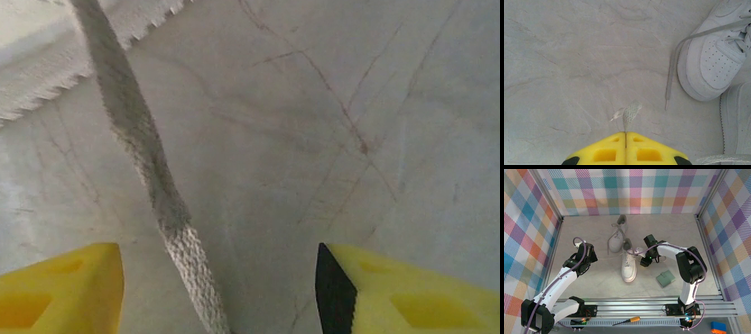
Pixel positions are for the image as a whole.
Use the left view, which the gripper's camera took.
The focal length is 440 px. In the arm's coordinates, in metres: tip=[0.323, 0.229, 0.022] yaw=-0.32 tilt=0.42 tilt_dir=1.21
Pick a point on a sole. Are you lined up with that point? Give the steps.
Sole: pixel (6, 72)
Spot straight below the gripper: (219, 250)
Error right in the image ≈ -0.049 m
Error up in the image ≈ 0.043 m
Image right, in the arm's axes = (cos(yaw), sin(yaw)) = (cos(-0.32), sin(-0.32)) = (0.949, -0.315)
Image up, in the arm's axes = (-sin(yaw), cos(yaw)) = (0.315, 0.949)
Move = error right × image right + error up × image up = -0.049 × (0.949, -0.315) + 0.043 × (0.315, 0.949) = (-0.033, 0.056) m
New position = tip + move = (0.323, 0.229) + (-0.033, 0.056) = (0.290, 0.285) m
Length of the move = √((-0.033)² + 0.056²) = 0.065 m
Lined up (within 0.02 m)? 0.065 ≥ 0.02, so no
